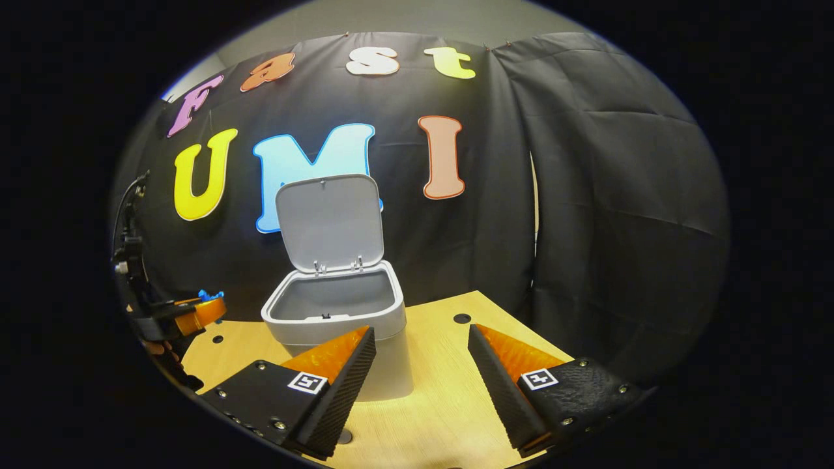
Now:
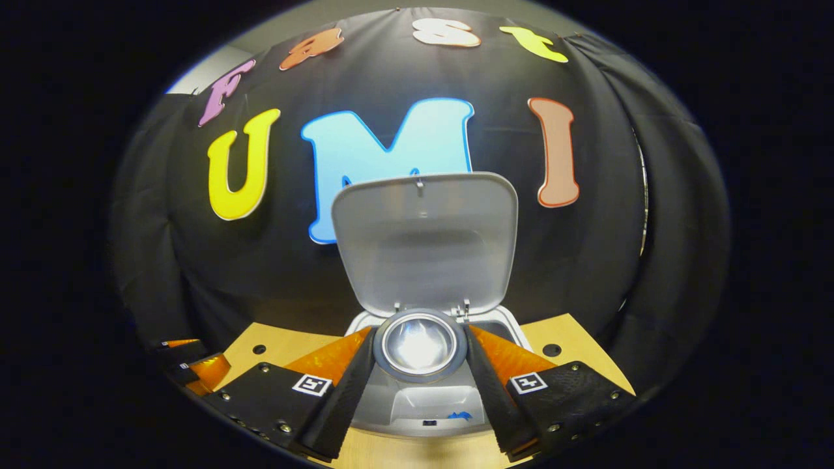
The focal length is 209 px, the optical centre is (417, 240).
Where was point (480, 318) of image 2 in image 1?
[369, 267]
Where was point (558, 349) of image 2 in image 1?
[467, 318]
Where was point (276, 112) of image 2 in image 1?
[234, 131]
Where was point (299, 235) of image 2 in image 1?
[248, 228]
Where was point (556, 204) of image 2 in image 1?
[441, 197]
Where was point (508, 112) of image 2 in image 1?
[403, 130]
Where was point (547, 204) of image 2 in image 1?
[433, 197]
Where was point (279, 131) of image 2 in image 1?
[236, 147]
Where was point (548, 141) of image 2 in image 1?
[433, 149]
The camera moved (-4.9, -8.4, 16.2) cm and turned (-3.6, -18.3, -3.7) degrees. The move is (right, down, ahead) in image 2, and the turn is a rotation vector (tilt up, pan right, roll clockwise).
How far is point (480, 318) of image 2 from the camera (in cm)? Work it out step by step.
Match in image 1: (369, 267)
Lens distortion: too large to triangulate
Depth: about 25.1 cm
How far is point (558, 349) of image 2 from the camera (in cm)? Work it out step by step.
Match in image 1: (467, 318)
Lens distortion: too large to triangulate
Depth: about 42.2 cm
